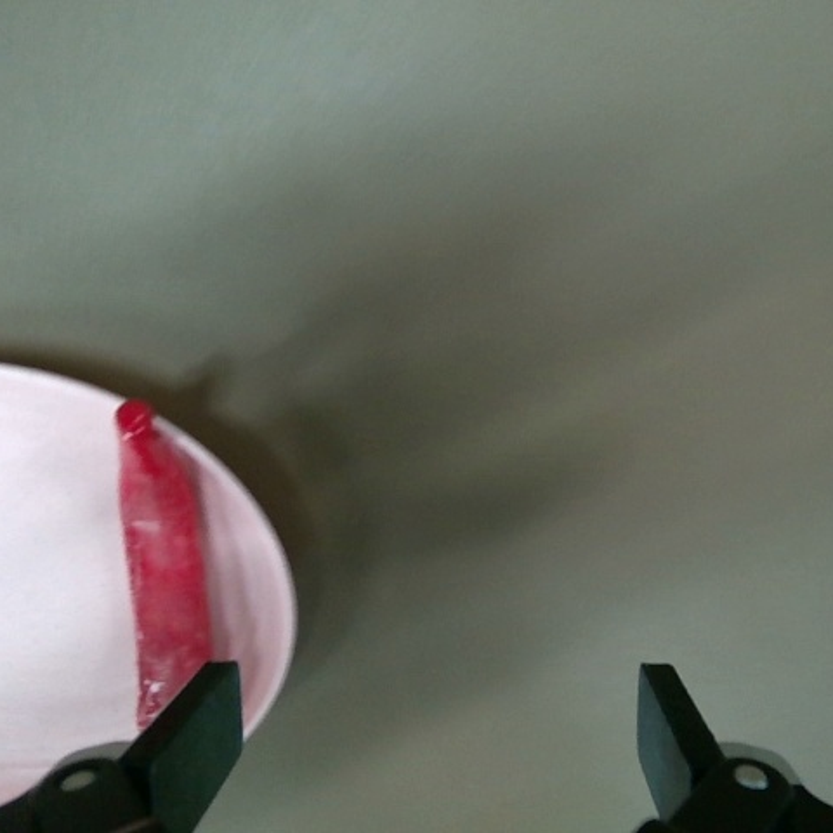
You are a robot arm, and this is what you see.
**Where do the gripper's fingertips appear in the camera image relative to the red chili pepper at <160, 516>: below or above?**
Below.

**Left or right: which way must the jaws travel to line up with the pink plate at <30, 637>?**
Left.

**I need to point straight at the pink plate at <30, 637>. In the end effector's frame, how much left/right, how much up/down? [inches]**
Left 6.5 in, down 1.1 in.

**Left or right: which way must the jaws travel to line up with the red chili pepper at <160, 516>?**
Left.

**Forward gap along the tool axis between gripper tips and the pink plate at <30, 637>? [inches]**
3.5 in.

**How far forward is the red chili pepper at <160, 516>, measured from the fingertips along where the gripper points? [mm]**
70 mm.

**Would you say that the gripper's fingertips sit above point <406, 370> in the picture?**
No.

